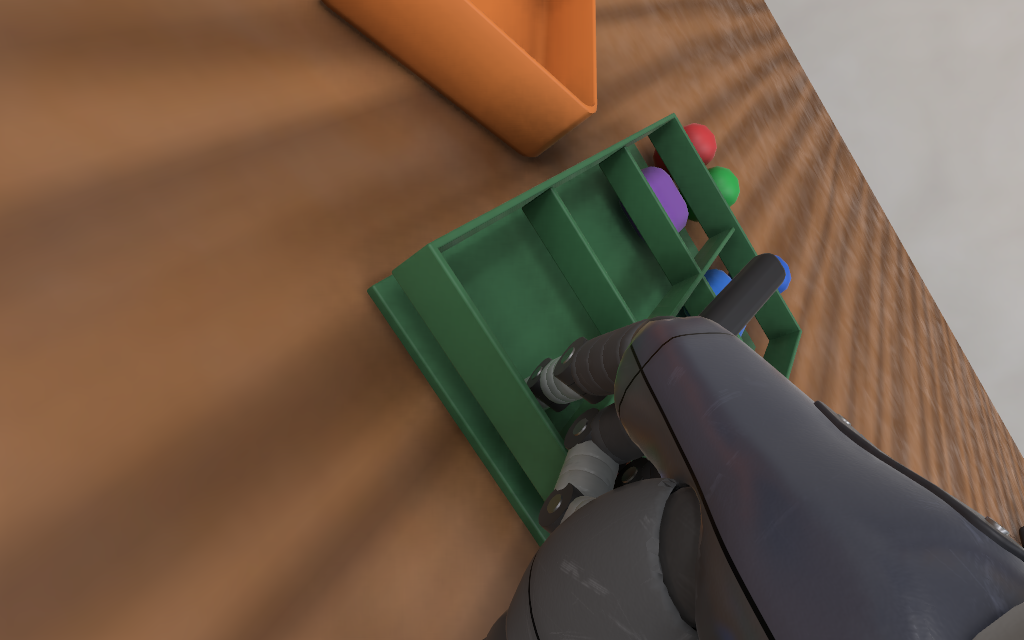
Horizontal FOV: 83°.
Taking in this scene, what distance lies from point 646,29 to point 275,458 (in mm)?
497

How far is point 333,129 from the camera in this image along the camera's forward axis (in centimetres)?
22.0

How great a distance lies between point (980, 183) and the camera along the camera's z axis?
1.328m

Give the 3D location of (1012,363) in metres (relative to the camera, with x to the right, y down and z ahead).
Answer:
(1.274, 0.111, 1.479)

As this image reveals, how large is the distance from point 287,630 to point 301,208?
0.418 feet

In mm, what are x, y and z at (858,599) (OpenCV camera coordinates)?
(39, 31, 65)

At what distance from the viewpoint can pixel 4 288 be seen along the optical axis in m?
0.133

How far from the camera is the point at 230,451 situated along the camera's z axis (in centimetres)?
15.4

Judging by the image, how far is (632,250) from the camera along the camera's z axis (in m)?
0.338

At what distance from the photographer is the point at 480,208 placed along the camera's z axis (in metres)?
0.263

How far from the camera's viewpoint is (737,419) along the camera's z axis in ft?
0.317

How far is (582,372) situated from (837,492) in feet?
0.321

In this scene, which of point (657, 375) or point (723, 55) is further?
point (723, 55)

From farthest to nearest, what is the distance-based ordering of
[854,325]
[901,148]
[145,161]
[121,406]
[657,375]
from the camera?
[901,148] → [854,325] → [145,161] → [121,406] → [657,375]

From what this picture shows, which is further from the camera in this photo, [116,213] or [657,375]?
[116,213]

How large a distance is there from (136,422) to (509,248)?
0.521 ft

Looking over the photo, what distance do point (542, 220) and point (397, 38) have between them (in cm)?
9.9

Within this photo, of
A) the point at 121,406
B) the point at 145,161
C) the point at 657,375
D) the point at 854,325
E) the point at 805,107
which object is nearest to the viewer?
the point at 657,375

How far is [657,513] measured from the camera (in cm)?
9.4

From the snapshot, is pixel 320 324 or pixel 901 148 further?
pixel 901 148

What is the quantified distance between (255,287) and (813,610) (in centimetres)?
16.2

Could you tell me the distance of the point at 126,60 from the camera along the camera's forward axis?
0.568ft

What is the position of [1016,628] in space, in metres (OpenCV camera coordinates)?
(0.051, 0.031, 0.058)
